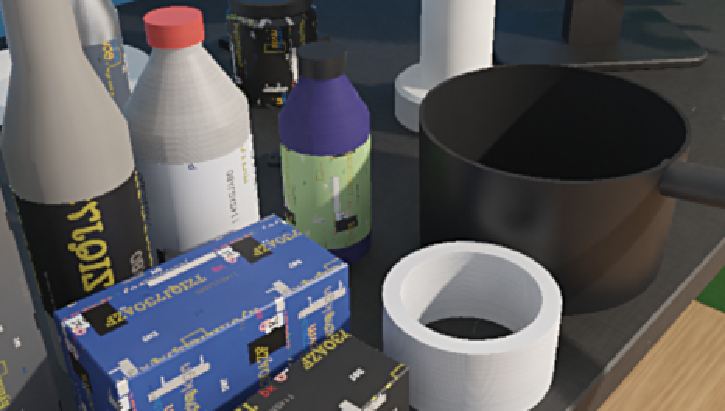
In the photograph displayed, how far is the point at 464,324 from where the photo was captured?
491 mm

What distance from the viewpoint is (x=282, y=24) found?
705 millimetres

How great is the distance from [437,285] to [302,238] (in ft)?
0.293

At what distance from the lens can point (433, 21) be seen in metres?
0.661

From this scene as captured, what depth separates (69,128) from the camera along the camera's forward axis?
38.4cm

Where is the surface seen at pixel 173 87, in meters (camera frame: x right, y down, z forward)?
(-0.100, -0.062, 0.436)

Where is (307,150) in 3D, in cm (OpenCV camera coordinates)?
(-3.3, -3.4, 49.6)

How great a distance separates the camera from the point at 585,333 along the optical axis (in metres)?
0.481

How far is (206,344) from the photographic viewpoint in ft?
1.249

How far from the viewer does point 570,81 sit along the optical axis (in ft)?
1.914

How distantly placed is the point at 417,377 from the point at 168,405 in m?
0.124

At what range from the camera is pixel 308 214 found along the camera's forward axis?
521mm
